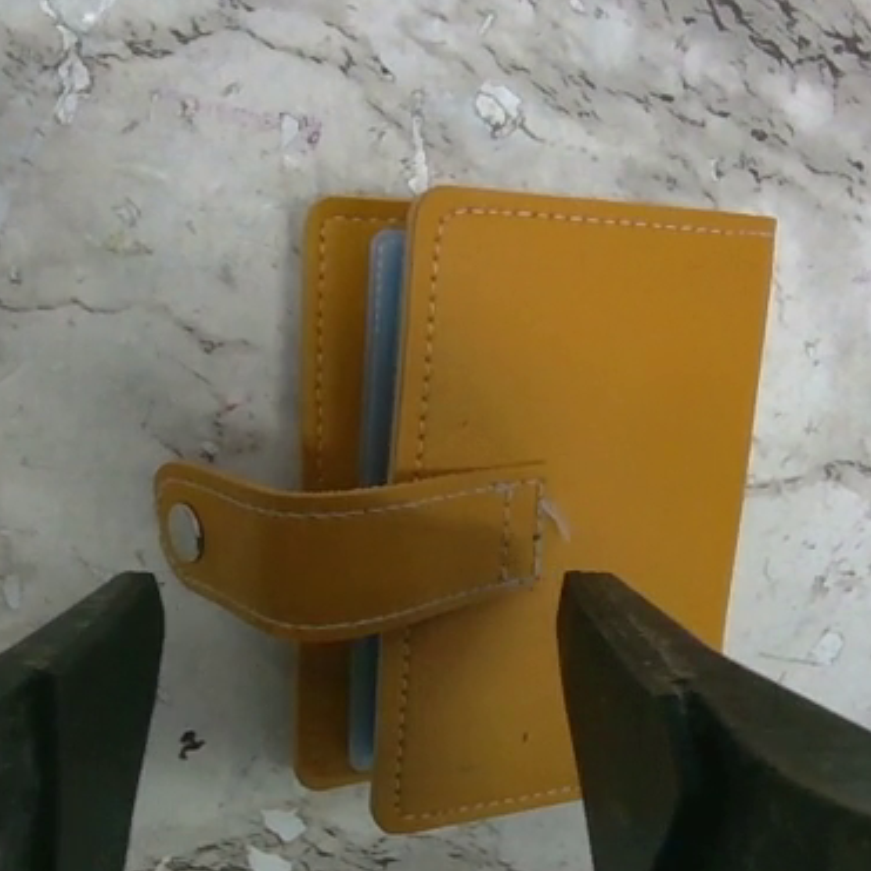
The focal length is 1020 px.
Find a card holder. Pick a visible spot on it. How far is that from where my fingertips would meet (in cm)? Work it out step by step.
Where the fingertips would meet: at (362, 592), depth: about 14.9 cm
Card holder: at (585, 306), depth: about 16.1 cm
Forward = object depth - fingertip depth = 16.1 - 14.9 = 1.2 cm
Right of the fingertips: about 3.5 cm
Down from the fingertips: about -4.4 cm
Total distance = sqrt(forward^2 + right^2 + down^2) = sqrt(1.2^2 + 3.5^2 + (-4.4)^2) = 5.7 cm
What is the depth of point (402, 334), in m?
0.152
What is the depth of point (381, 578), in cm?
15.4
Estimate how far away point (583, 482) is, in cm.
16.9
